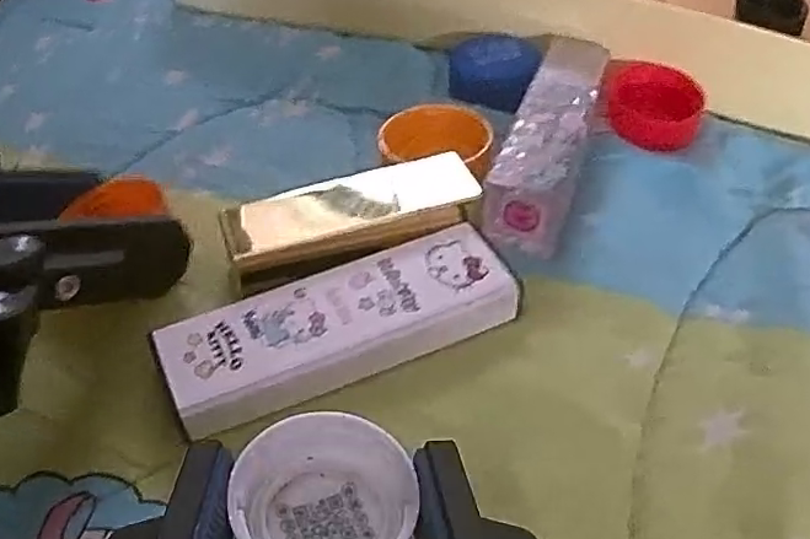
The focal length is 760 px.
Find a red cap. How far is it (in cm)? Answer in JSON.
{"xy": [653, 103], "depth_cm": 21.5}
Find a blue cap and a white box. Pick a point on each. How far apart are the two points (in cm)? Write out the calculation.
Blue cap: pixel (489, 65), depth: about 22.2 cm
White box: pixel (264, 354), depth: about 15.2 cm
Gap across the image: about 10.0 cm
Depth gap = 22.2 - 15.2 = 7.0 cm
Total distance = sqrt(gap across the image^2 + depth gap^2) = sqrt(10.0^2 + 7.0^2) = 12.2 cm
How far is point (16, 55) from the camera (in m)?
0.275
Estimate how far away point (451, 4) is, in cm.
23.9
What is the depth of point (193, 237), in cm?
19.4
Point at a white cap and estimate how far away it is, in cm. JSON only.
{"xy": [318, 491], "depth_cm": 11.8}
